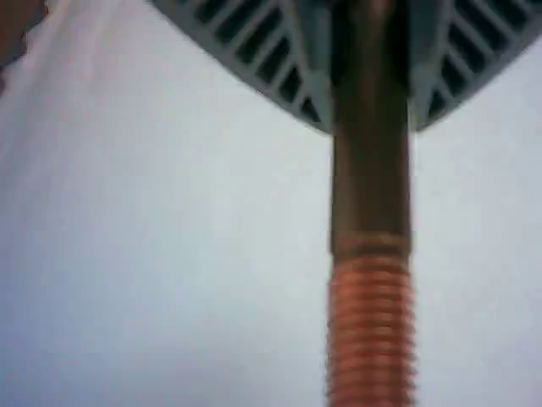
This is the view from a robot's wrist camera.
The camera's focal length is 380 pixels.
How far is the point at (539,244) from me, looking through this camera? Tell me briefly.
Close to 0.204 m.
